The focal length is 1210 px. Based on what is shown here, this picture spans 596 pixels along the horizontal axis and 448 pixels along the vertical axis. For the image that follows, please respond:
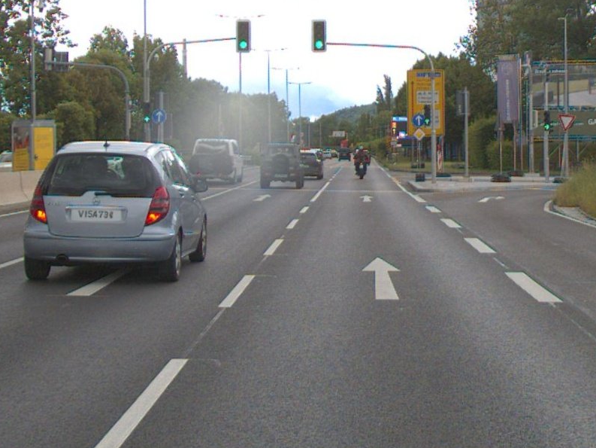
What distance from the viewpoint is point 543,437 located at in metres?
6.67

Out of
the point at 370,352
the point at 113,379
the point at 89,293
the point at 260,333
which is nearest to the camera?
the point at 113,379

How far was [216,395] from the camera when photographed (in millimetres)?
7812

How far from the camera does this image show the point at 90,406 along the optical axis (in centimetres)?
752

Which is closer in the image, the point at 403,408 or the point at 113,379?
the point at 403,408

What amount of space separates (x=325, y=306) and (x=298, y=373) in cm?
359

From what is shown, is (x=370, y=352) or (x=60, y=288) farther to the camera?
(x=60, y=288)

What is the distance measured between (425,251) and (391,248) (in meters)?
0.63

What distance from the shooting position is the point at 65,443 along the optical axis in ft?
22.1

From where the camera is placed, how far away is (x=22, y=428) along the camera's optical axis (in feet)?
22.6

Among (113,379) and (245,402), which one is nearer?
(245,402)

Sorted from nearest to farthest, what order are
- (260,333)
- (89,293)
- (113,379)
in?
(113,379) → (260,333) → (89,293)

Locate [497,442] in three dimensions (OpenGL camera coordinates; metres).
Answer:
(1.06, -1.10, -6.49)

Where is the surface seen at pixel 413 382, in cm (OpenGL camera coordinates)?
(77, -101, -812)

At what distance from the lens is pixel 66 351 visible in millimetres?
9491

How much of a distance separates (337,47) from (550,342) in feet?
140

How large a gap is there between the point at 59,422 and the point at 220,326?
384 cm

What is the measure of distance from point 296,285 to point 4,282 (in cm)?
336

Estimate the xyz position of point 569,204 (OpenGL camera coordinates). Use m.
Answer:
(7.29, 0.49, -32.26)

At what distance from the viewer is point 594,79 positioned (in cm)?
7679

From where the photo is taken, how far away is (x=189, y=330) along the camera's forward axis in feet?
35.1

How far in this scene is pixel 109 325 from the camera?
10.9 meters

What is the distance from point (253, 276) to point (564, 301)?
13.6ft
